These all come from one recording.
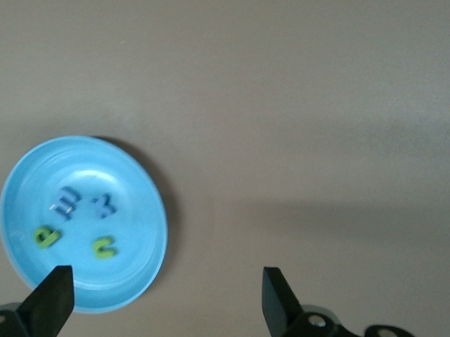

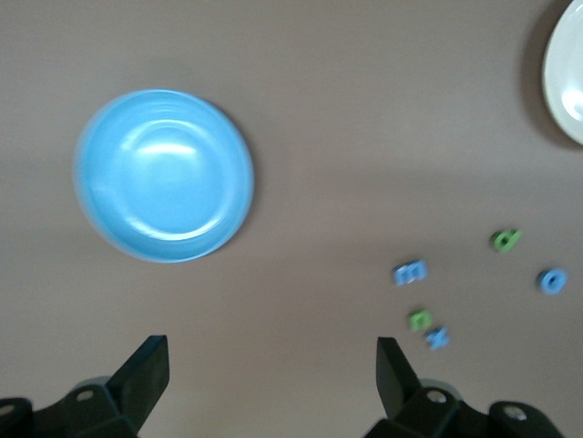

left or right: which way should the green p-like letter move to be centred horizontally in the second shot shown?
left

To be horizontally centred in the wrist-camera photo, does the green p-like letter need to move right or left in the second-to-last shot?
right

